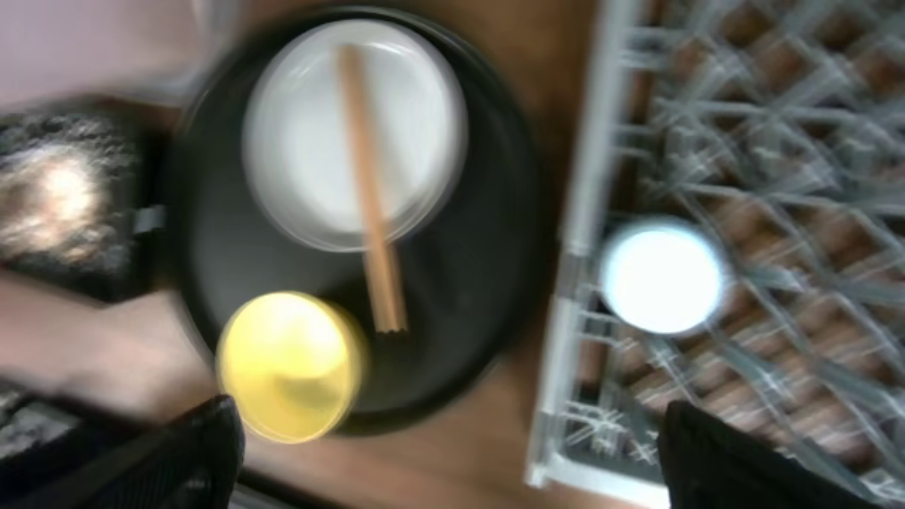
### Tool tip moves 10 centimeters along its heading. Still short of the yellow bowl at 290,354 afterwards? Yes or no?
yes

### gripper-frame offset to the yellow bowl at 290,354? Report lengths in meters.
left: 0.14 meters, down: 0.18 meters and forward: 0.26 meters

